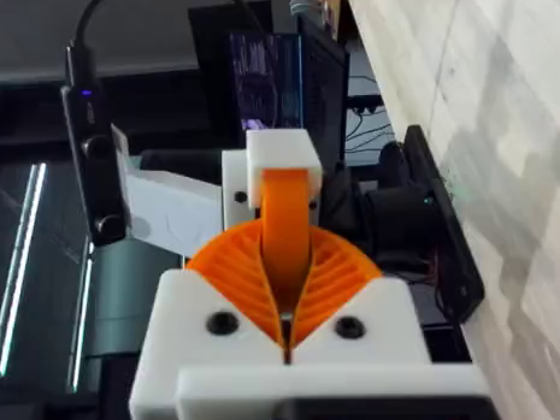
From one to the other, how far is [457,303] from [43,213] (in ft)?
10.473

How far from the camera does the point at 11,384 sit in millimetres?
2425

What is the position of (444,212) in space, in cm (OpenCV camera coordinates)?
(14.6, 0.2, 39.3)

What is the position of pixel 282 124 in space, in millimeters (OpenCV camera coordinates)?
(7, -241, 1236)

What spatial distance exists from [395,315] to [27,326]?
117.93 inches

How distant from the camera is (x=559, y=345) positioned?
0.868 feet

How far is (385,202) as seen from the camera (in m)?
0.405

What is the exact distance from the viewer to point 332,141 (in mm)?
1028

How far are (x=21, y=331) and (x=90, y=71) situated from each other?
9.201 ft

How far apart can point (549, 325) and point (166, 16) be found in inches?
140.73

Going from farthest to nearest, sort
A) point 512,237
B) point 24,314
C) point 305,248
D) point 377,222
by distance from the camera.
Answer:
point 24,314
point 377,222
point 512,237
point 305,248

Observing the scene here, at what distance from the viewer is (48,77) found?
3467mm

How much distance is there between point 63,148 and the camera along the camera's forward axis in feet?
10.596

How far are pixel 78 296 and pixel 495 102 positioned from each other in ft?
9.354

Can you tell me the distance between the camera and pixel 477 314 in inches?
14.60

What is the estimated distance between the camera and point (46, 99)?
11.242 ft

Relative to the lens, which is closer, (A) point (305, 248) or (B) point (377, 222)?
(A) point (305, 248)

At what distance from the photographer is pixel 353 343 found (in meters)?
0.110

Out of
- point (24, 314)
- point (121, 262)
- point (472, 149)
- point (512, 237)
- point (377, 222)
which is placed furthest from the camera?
point (121, 262)

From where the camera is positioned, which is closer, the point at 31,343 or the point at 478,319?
the point at 478,319

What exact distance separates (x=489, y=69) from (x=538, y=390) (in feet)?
0.725

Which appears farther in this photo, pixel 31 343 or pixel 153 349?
pixel 31 343

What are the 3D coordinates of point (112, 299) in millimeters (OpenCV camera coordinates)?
(-1061, 565, 2787)
